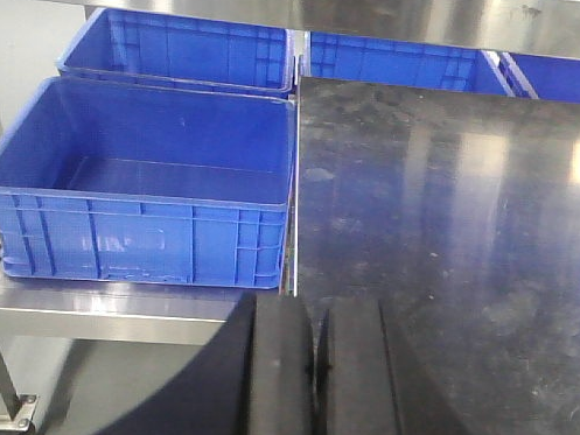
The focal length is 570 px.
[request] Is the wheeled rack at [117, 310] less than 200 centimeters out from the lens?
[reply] Yep.
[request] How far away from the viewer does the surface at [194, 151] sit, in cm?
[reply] 112.6 centimeters.
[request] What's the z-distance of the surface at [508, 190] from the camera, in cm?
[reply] 43.9 centimeters.
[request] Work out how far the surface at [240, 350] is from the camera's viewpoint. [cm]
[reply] 9.6 centimeters.
